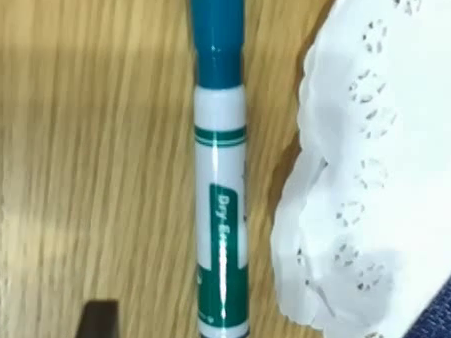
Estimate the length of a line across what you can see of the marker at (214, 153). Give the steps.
Actual span ≈ 1.6 cm
Opposite edges: (194, 154), (245, 153)
Apparent span = √((245 − 194)² + (154 − 153)²) = 51 px
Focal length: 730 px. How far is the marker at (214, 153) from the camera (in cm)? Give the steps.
Depth = focal length × actual span / apparent span = 730 × 1.6 / 51 = 22.9 cm
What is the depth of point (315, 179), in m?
0.256
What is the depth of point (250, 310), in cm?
28.3
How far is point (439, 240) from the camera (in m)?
0.286
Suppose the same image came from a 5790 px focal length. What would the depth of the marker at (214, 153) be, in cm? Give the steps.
Depth = focal length × actual span / apparent span = 5790 × 1.6 / 51 = 181.6 cm
